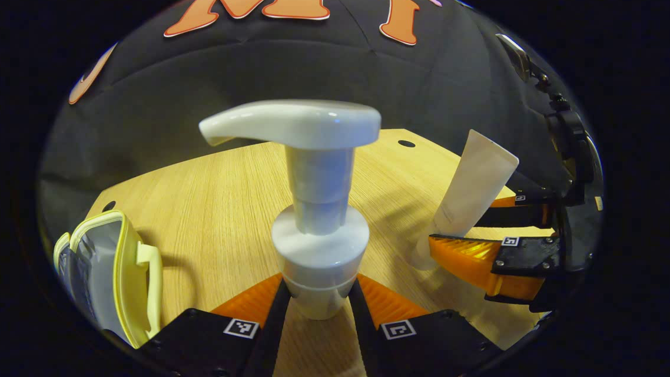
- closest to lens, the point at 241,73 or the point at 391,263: the point at 391,263
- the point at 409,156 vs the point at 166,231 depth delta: 26 cm
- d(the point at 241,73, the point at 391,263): 52 cm
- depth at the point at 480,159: 12 cm
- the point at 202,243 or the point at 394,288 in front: the point at 394,288
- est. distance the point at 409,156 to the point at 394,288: 40 cm
